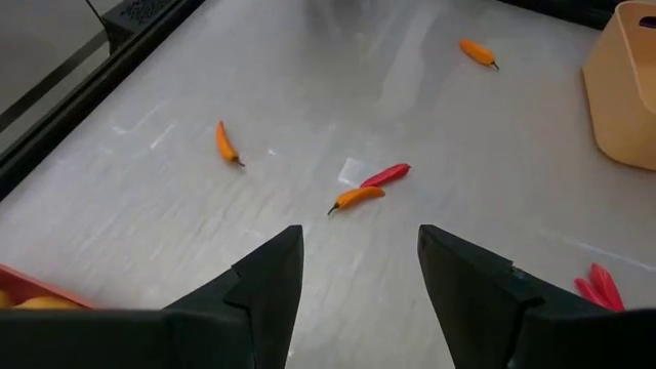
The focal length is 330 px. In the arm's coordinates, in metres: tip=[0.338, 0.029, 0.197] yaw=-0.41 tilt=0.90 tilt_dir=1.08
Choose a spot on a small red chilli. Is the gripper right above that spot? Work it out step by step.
Small red chilli: pixel (395, 172)
Spot straight below the gripper: (320, 331)
Error right in the picture ~ 0.074 m
Error up in the picture ~ 0.152 m
Picture right, in the arm's axes = (cos(yaw), sin(yaw)) = (cos(-0.41), sin(-0.41)) = (0.917, -0.399)
Picture up, in the arm's axes = (-sin(yaw), cos(yaw)) = (0.399, 0.917)
Move = error right * picture right + error up * picture up = 0.074 * (0.917, -0.399) + 0.152 * (0.399, 0.917) = (0.129, 0.110) m
New position = tip + move = (0.338, 0.029) + (0.129, 0.110) = (0.467, 0.139) m
Distance to move = sqrt(0.129**2 + 0.110**2) = 0.170 m
Lined up (within 0.02 m)? 0.170 >= 0.02, so no
